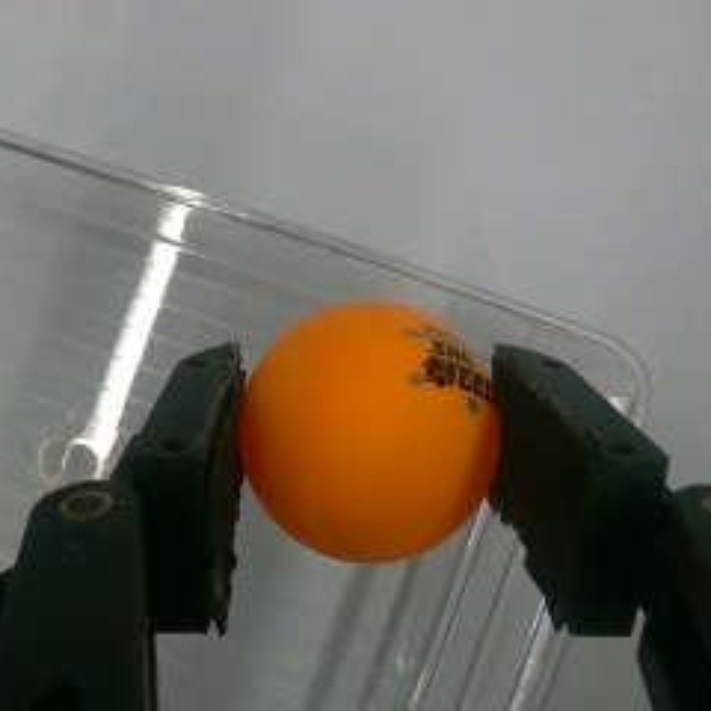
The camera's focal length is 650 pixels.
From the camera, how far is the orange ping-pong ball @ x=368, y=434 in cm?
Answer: Roughly 7.6 cm
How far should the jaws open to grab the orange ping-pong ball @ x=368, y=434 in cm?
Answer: Roughly 3.4 cm
